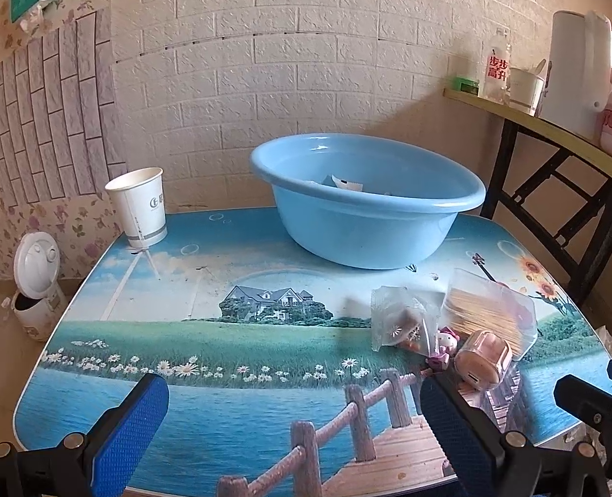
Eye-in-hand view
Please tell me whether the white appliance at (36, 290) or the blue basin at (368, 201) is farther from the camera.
the white appliance
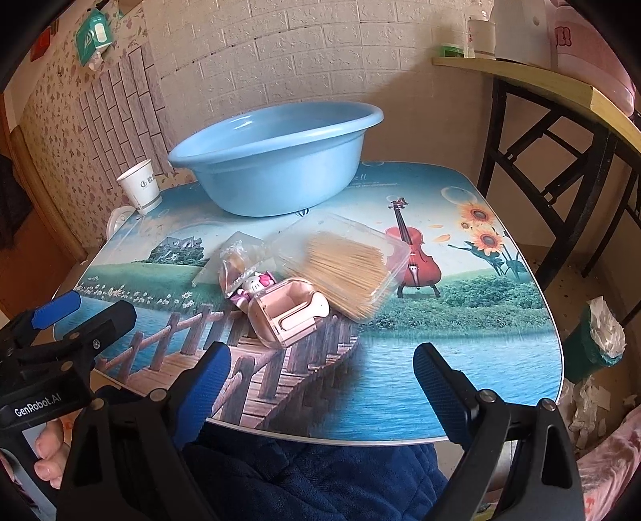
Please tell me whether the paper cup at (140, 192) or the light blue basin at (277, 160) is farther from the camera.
the paper cup
